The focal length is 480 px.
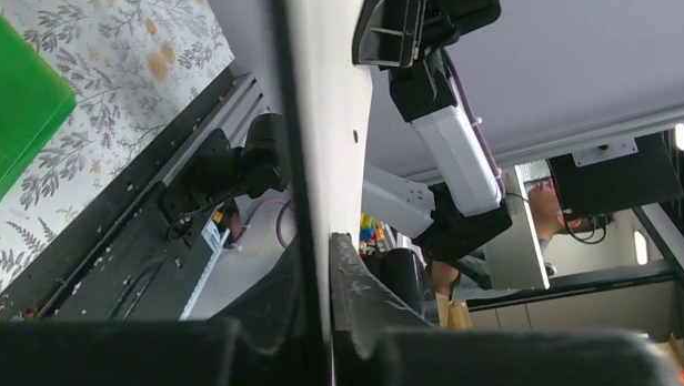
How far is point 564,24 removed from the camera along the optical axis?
774 millimetres

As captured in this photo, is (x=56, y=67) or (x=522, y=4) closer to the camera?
(x=56, y=67)

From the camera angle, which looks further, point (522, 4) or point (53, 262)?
point (522, 4)

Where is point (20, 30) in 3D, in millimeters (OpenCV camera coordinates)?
(-290, -147, 414)

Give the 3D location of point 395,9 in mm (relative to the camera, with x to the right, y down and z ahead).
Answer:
(39, -134, 345)

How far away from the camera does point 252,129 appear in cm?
57.4

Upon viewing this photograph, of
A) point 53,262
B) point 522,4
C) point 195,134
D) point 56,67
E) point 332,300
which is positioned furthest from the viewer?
point 522,4

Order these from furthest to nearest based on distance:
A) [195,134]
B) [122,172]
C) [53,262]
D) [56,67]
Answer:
1. [195,134]
2. [122,172]
3. [56,67]
4. [53,262]

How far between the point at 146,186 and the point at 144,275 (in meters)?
0.11

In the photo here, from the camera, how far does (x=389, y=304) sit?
0.09m

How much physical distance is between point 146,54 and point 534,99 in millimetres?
646

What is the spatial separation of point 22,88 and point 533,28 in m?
0.72

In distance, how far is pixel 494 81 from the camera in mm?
835

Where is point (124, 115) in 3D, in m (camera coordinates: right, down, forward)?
(-0.242, -0.086, 0.522)

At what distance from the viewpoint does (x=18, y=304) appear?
36.9 cm

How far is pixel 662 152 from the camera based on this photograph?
988 mm

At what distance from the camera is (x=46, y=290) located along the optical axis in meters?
0.39

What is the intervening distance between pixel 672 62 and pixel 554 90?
7.37 inches

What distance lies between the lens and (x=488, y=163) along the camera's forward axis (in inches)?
22.60

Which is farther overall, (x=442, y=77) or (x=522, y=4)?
(x=522, y=4)

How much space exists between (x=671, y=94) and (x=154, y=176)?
0.85 m

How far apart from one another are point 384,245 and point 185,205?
71.3 cm

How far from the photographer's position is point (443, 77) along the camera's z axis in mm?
472
